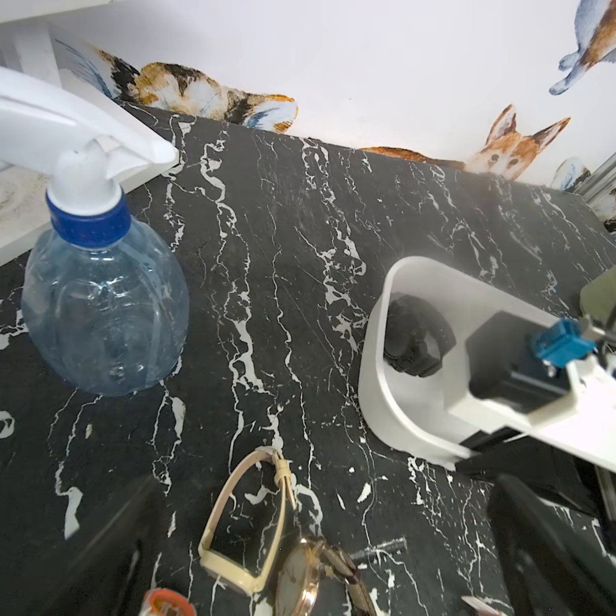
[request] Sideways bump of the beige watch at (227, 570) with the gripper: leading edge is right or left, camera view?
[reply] Left
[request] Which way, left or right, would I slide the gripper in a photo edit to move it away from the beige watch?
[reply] Right
